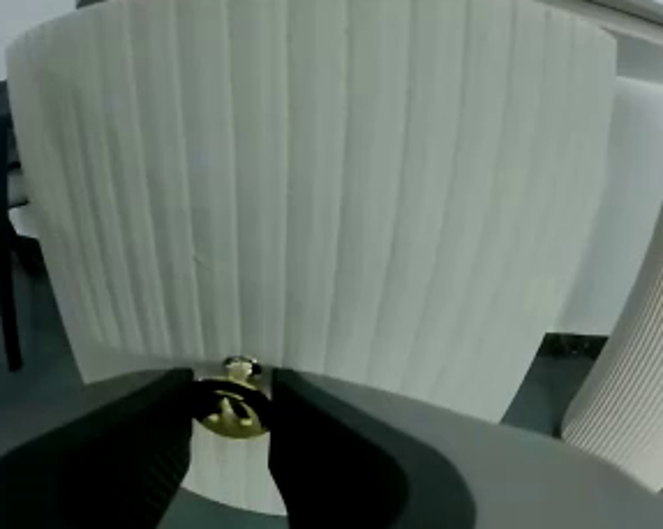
Seen from the camera, the spot at <160, 139> lies at a depth of 0.086 metres.
The distance from the camera to the spot at <229, 49> comes out to 0.077 metres.
From the viewpoint of this photo, the spot at <213, 248> is 0.101 metres away.
The extra depth of the spot at <310, 220> over the spot at <236, 77> is 0.020 metres.
The spot at <112, 82> lies at roughly 0.077 metres from the camera.
The camera sees the spot at <232, 148> at a depth of 0.089 metres.
A straight line from the spot at <160, 139> to the spot at <213, 248> would be 0.037 metres long.
